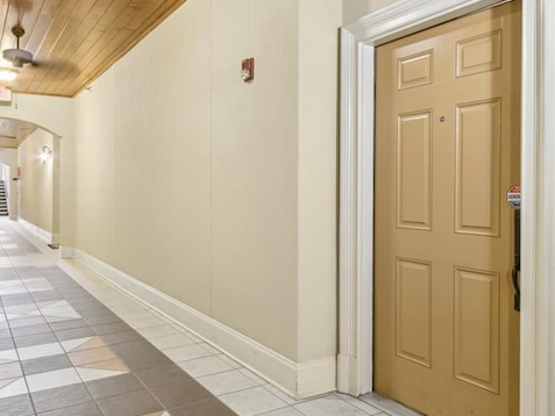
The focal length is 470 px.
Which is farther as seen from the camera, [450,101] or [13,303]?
[13,303]

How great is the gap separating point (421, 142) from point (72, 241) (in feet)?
24.2

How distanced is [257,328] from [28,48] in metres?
4.59

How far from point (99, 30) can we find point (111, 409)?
394 centimetres

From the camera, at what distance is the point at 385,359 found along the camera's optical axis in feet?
9.29

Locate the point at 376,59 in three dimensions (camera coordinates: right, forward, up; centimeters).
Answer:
(59, 283, 89)

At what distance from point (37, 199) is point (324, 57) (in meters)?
12.0

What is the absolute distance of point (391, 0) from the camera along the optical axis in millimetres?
2581

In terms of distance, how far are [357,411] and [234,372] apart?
2.93ft

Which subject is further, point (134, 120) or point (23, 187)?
point (23, 187)

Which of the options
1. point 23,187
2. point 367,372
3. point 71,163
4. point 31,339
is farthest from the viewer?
point 23,187

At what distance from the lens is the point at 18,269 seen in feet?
23.2

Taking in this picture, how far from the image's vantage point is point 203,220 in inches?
150

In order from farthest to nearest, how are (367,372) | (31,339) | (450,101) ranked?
(31,339), (367,372), (450,101)

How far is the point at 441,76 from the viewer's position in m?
2.47

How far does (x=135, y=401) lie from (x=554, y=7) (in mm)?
2835

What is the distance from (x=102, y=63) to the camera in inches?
242

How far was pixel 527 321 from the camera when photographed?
200 centimetres

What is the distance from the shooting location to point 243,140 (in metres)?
3.27

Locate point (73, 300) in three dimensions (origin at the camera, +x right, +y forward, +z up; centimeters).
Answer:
(-232, 516, -105)

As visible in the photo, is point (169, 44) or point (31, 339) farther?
point (169, 44)

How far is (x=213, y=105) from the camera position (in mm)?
3641

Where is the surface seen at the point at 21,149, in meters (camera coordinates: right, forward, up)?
(-9.47, 16.65, 2.17)
